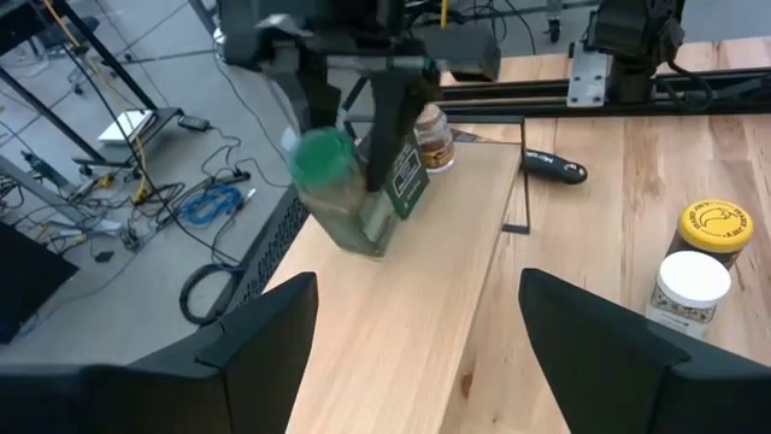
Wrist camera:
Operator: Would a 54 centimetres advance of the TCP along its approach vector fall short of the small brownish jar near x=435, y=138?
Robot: no
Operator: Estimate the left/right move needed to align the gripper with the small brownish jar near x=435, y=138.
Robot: Laterally, the small brownish jar near x=435, y=138 lies away from the gripper tips by 0.034 metres to the right.
